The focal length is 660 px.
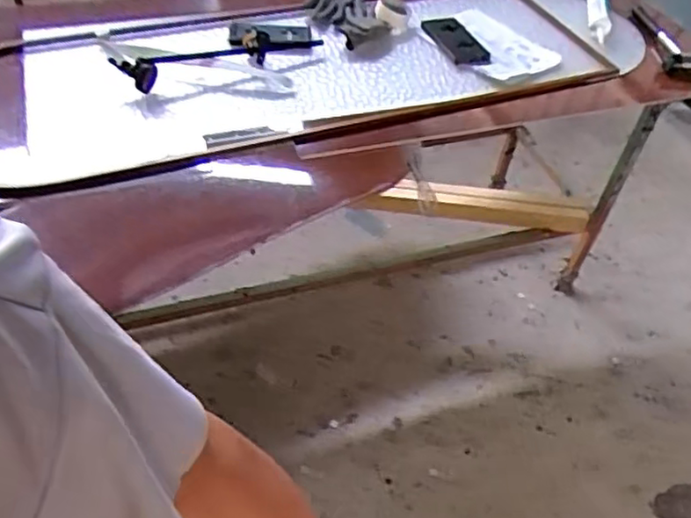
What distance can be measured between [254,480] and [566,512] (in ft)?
4.47

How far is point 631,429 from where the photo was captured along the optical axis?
1.80 m

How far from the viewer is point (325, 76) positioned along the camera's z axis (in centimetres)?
136.0

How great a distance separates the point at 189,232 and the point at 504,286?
0.97 m

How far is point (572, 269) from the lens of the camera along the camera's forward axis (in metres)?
2.07

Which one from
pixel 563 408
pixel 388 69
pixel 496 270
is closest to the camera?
pixel 388 69

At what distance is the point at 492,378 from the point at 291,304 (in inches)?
24.31

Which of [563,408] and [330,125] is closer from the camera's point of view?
[330,125]

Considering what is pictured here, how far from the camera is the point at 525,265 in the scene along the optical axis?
217.5cm

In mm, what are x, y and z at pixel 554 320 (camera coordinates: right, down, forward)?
(633, 188, 2007)

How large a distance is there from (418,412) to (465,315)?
1.313 feet

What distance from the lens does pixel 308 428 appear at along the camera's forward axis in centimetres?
167.8

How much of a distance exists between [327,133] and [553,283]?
117.1 centimetres

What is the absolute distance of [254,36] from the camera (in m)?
1.41

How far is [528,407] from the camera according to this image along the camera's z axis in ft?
5.91

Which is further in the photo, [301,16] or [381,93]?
[301,16]

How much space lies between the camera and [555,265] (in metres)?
2.12

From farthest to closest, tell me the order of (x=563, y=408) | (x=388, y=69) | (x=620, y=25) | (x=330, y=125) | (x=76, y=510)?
(x=563, y=408)
(x=620, y=25)
(x=388, y=69)
(x=330, y=125)
(x=76, y=510)

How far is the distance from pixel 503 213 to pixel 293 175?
787mm

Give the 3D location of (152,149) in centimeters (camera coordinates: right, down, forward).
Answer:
(-37.3, -21.2, 128.1)

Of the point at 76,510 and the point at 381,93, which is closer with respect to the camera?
the point at 76,510

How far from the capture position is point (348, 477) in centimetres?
160.2

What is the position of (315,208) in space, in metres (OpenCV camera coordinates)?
(-0.081, -0.136, 1.778)
